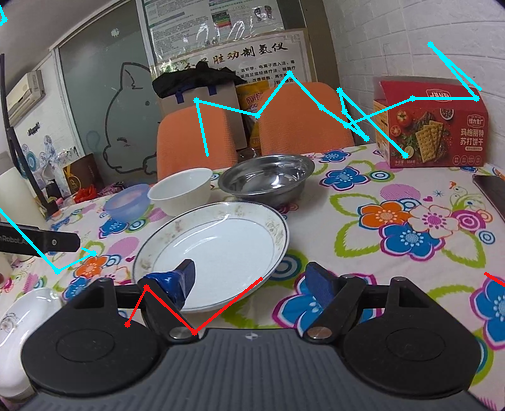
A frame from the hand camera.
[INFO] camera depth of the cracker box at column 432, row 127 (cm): 30.1
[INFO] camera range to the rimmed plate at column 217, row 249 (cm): 28.2
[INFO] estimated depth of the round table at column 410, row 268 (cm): 18.3
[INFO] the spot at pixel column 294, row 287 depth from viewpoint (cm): 20.7
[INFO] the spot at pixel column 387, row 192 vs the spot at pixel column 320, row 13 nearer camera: spot at pixel column 387, row 192
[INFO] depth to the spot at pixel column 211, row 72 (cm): 107.3
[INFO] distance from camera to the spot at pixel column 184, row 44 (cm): 112.1
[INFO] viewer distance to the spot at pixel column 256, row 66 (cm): 118.0
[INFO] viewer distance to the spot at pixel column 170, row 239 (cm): 29.2
